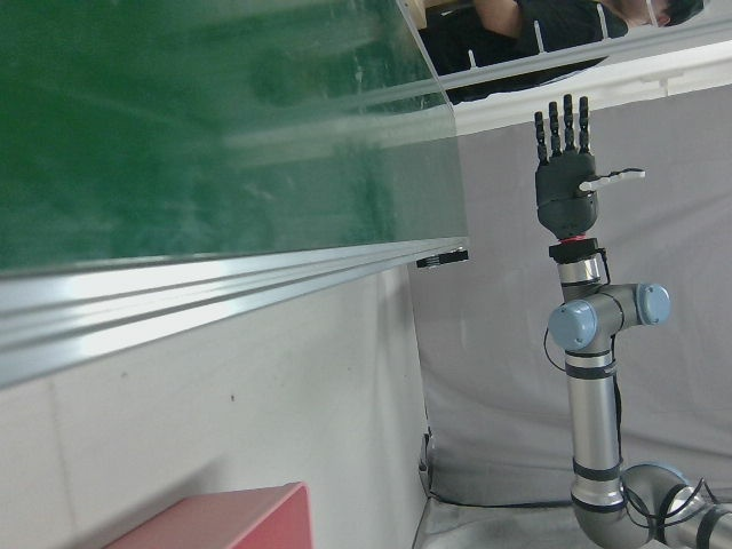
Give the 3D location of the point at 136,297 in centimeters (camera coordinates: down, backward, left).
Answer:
(0.6, -14.4, 6.3)

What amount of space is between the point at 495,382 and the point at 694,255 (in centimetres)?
57.0

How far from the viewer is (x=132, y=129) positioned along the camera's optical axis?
0.476 feet

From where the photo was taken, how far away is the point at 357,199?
1.178 feet

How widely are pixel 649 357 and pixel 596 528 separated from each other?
0.55m

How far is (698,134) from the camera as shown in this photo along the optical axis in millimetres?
1228

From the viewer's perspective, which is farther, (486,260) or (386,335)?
(486,260)

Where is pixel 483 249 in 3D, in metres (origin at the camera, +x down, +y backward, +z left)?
(-0.065, -1.381, -0.302)

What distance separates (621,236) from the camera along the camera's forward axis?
1.29 meters

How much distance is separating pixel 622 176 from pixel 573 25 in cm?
73.6

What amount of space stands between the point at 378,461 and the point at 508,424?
45.5 cm

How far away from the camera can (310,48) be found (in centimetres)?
29.3

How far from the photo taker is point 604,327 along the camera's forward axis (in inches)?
34.49

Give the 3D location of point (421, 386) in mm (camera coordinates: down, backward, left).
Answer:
(312, -1477, -150)

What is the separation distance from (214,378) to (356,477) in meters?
0.51

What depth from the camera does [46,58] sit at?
12.2cm

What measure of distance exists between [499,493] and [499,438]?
0.473 feet

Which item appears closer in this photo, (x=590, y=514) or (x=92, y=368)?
(x=92, y=368)

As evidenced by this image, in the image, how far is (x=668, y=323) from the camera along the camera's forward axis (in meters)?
1.28

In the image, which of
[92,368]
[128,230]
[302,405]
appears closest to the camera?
[128,230]

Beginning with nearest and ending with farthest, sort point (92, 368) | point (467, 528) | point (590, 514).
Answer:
point (92, 368) → point (590, 514) → point (467, 528)

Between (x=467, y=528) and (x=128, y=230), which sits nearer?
(x=128, y=230)

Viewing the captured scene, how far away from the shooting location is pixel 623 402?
133.1 centimetres
